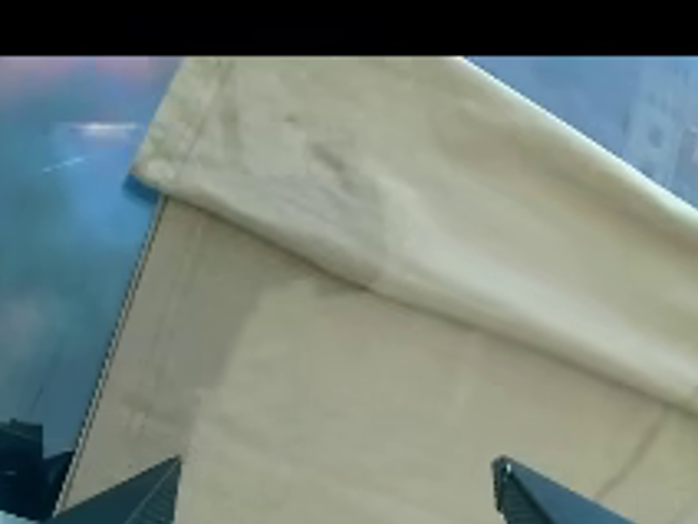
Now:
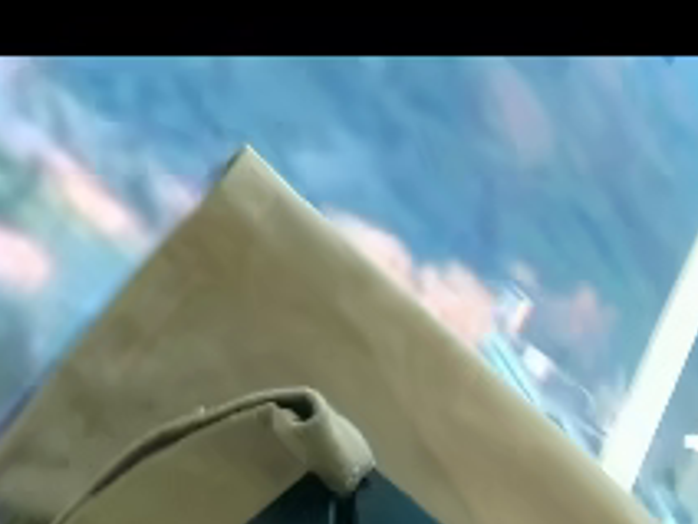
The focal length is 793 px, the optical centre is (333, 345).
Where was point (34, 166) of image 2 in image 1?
out of view
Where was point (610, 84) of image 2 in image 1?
out of view
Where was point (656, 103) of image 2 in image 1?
out of view
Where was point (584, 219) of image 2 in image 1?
out of view
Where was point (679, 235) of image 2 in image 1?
out of view
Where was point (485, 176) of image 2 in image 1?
out of view
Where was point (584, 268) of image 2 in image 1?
out of view
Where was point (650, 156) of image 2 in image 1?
out of view
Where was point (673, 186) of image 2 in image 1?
out of view
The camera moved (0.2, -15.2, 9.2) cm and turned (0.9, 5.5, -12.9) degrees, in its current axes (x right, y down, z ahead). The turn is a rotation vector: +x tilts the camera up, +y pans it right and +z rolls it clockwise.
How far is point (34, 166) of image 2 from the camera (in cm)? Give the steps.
Match in image 1: out of view, so can't triangulate
Depth ≈ 27.4 cm
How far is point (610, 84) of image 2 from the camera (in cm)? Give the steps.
Match in image 1: out of view, so can't triangulate
Depth ≈ 39.8 cm
